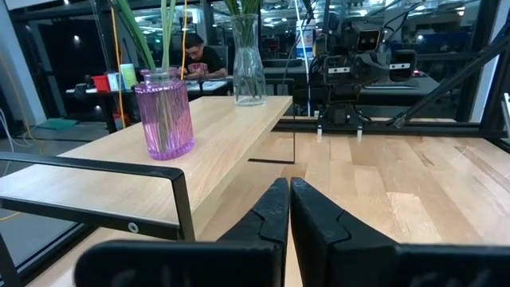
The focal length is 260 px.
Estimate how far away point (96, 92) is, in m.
2.173
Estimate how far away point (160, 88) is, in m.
0.223
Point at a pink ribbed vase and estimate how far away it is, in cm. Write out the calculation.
Location: (162, 92)
Edge pixels: (157, 69), (171, 158)
Apparent span = √((171 − 157)² + (158 − 69)²) = 90 px
Real span ≈ 8.2 cm
Depth = focal length × real span ÷ apparent span = 260 × 8.2 ÷ 90 = 23.7 cm
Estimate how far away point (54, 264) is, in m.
0.323
